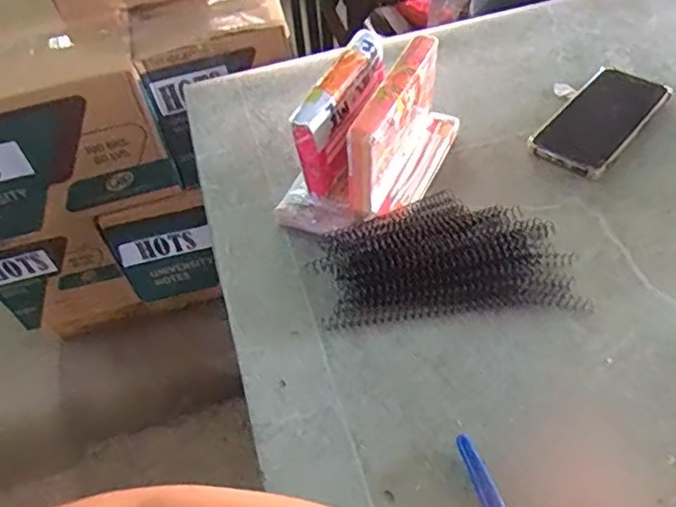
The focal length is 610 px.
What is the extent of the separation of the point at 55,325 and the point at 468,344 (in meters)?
1.418

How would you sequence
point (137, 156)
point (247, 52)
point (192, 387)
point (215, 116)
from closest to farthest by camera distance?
point (215, 116) → point (247, 52) → point (137, 156) → point (192, 387)

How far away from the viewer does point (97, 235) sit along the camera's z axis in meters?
1.389

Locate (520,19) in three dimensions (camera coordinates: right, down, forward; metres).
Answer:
(0.247, -0.316, 0.820)

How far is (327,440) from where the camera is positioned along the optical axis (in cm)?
44.4

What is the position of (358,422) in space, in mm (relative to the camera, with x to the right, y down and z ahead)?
(15, 126, 451)

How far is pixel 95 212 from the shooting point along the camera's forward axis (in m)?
1.347

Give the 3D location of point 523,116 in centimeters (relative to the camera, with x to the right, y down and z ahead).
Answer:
(20.7, -15.2, 67.4)

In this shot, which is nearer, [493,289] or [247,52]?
[493,289]

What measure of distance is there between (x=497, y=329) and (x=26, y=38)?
1444 mm

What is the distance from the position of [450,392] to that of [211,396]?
111.0 cm

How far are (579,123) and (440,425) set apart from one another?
38.1 centimetres

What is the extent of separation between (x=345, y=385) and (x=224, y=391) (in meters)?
1.057

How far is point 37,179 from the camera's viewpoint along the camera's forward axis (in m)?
1.277

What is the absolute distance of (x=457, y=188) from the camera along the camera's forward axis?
59.4 centimetres

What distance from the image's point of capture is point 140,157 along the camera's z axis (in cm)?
128.2

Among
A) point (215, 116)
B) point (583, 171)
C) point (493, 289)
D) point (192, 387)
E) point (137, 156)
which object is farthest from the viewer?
point (192, 387)

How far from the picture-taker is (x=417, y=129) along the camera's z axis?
623mm

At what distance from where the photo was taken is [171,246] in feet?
4.707

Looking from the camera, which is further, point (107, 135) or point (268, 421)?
point (107, 135)

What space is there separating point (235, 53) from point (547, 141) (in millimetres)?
719

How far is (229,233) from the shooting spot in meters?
0.599

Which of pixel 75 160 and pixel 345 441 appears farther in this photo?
pixel 75 160
